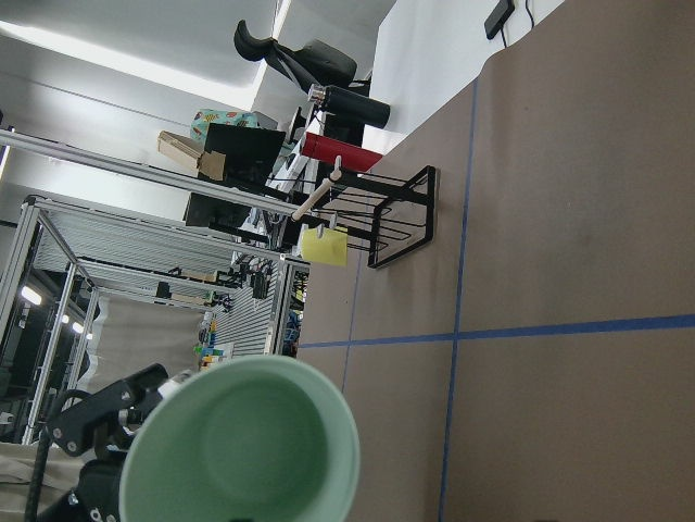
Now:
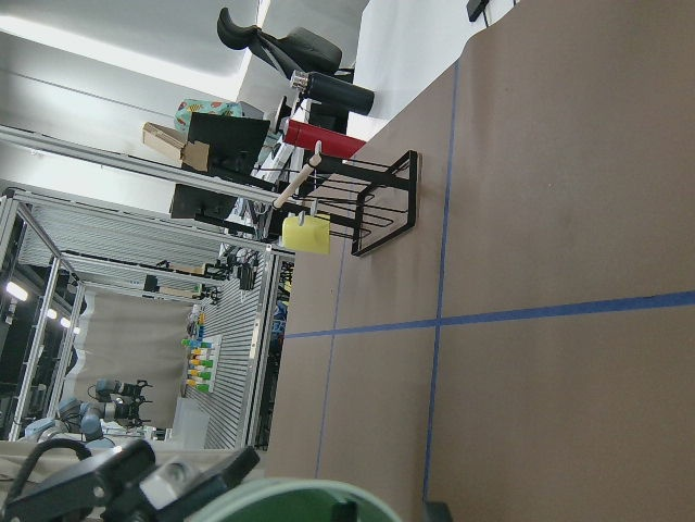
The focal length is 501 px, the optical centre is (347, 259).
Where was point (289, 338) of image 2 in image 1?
[303, 348]
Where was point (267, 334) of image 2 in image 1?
[279, 343]
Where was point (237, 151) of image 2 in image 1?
[252, 161]
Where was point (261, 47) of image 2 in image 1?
[277, 59]
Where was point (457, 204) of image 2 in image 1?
[475, 220]
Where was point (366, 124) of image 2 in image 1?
[382, 137]
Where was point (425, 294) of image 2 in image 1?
[442, 308]
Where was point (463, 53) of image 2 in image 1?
[481, 72]
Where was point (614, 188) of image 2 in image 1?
[633, 209]
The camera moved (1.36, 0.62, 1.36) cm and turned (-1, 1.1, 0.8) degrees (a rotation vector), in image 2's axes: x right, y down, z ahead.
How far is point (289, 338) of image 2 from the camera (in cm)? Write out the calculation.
In image 1: (303, 348)
Lens distortion: small
Without the rotation = (303, 348) rotated by (1, -1.1, -0.8) degrees = (295, 340)
Shift in x = 295 − 289 = 6 px, too small to triangulate
Depth by eye ≈ 135.8 cm
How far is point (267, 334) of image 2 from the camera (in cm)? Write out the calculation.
In image 1: (279, 343)
Lens distortion: small
Without the rotation = (279, 343) rotated by (1, -1.1, -0.8) degrees = (271, 335)
Shift in x = 271 − 267 = 4 px, too small to triangulate
Depth by eye ≈ 191.6 cm
